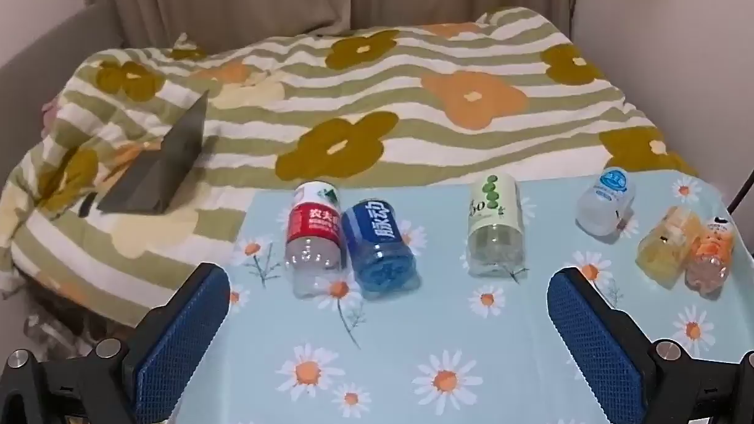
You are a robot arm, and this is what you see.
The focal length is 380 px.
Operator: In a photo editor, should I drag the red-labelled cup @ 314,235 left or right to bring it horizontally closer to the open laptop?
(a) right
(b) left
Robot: (b) left
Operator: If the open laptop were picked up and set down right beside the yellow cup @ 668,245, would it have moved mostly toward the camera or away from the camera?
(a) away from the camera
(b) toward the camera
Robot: (b) toward the camera
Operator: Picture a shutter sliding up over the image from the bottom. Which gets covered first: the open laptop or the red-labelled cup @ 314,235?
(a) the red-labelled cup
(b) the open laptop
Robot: (a) the red-labelled cup
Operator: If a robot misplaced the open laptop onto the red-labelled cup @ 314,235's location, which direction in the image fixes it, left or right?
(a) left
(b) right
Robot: (a) left
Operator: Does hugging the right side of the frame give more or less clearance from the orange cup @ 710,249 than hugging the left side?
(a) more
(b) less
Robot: (b) less
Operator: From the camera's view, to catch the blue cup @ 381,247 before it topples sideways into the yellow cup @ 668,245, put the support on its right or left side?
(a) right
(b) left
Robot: (a) right
